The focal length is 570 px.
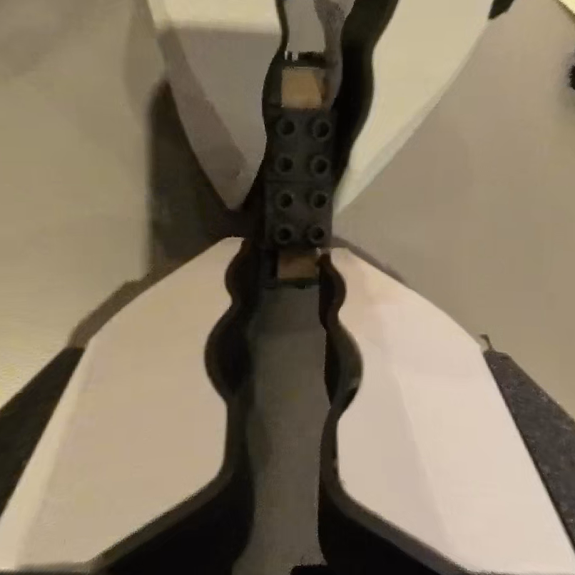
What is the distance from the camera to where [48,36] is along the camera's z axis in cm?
14.9

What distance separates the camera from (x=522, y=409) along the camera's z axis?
0.083 metres

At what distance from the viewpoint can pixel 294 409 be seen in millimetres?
160

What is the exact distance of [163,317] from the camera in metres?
0.101

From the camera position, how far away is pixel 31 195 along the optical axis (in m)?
0.145

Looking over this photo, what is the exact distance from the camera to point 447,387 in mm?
87

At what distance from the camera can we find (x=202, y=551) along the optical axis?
0.070 metres

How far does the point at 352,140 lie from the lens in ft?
0.415

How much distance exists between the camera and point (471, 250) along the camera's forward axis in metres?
0.178
